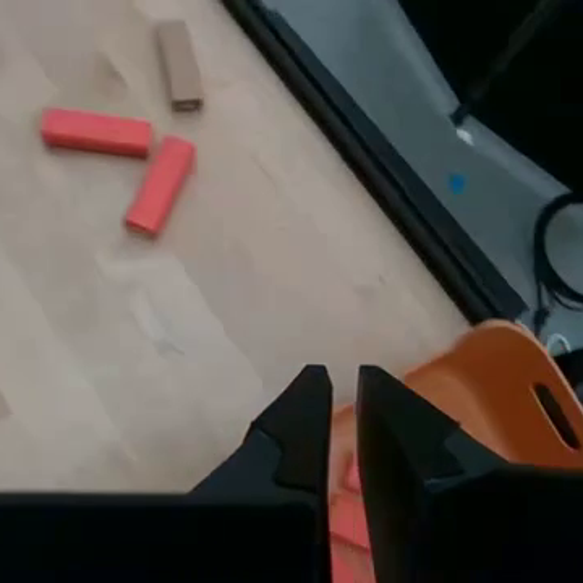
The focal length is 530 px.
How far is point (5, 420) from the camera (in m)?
0.320
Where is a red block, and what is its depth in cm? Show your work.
Pixel: (83, 130)
Edge pixels: (42, 125), (151, 139)
Size in the image = sqrt((151 - 42)**2 + (139 - 125)**2) = 110 px
Actual size ~ 7.5 cm
Depth = focal length * actual size / size in the image = 530 * 7.5 / 110 = 36.1 cm
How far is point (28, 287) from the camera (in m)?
0.347
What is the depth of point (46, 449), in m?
0.320
